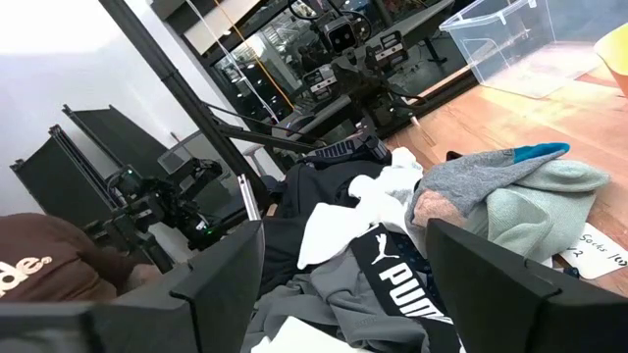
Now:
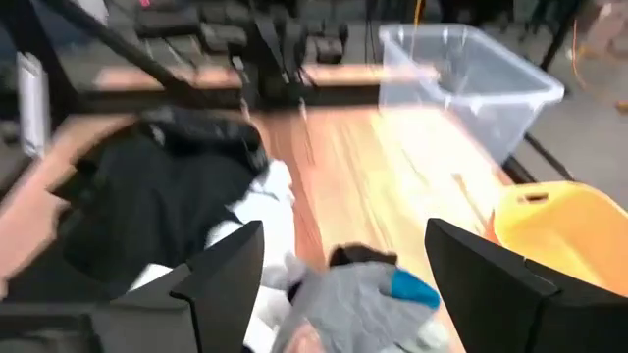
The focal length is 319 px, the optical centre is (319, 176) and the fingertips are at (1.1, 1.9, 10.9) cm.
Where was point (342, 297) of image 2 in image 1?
[456, 172]
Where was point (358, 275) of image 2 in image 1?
[470, 159]
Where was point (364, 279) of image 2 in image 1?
[477, 160]
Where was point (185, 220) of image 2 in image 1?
[333, 182]
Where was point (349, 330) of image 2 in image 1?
[467, 184]
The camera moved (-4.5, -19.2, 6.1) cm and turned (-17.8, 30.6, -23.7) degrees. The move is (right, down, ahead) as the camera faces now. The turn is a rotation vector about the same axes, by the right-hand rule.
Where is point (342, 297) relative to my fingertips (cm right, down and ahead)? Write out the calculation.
Same point in image 1: (456, 172)
Lens distortion: small
With the camera's turn undone = (456, 172) rotated by (17.8, -30.6, 23.7) degrees = (294, 94)
Parallax in y = 94 - 297 = -203 px
Pixels from centre = 94 - 176 = -82 px
Depth = (focal length * move down - pixels from centre * move ahead) / parallax = (319 * (-19.2) - (-82) * 6.1) / (-203) = (-6124.8 - (-500.2)) / (-203) = -5624.6 / (-203) = 27.7 cm
Right of the camera = (x - centre x) * depth / focal length = (342 - 319) * 27.7 / 319 = 2.0 cm
Down from the camera = (y - centre y) * depth / focal length = (297 - 176) * 27.7 / 319 = 10.5 cm
From the fingertips = (right, down, depth) - fingertips = (2.0, 10.5, 27.7) - (1.1, 1.9, 10.9) = (0.9, 8.6, 16.8) cm
Would the fingertips close on that exact spot? no
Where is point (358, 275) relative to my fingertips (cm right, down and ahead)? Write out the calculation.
Same point in image 1: (470, 159)
Lens distortion: small
With the camera's turn undone = (470, 159) rotated by (17.8, -30.6, 23.7) degrees = (310, 88)
Parallax in y = 88 - 275 = -187 px
Pixels from centre = 88 - 176 = -88 px
Depth = (focal length * move down - pixels from centre * move ahead) / parallax = (319 * (-19.2) - (-88) * 6.1) / (-187) = (-6124.8 - (-536.8)) / (-187) = -5588 / (-187) = 29.9 cm
Right of the camera = (x - centre x) * depth / focal length = (358 - 319) * 29.9 / 319 = 3.7 cm
Down from the camera = (y - centre y) * depth / focal length = (275 - 176) * 29.9 / 319 = 9.3 cm
From the fingertips = (right, down, depth) - fingertips = (3.7, 9.3, 29.9) - (1.1, 1.9, 10.9) = (2.6, 7.4, 19.0) cm
Would the fingertips close on that exact spot? no
